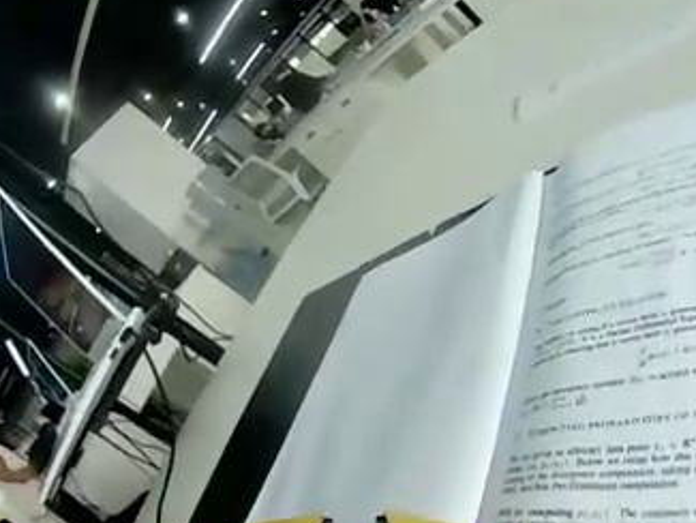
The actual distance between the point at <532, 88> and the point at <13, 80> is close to 3.88 meters.
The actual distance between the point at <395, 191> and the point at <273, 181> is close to 2.89 meters.
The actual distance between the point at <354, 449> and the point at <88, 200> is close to 4.92 meters.
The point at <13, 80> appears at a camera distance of 2.68 meters.
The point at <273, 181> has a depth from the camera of 3.26 meters.
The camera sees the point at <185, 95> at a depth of 4.74 meters.
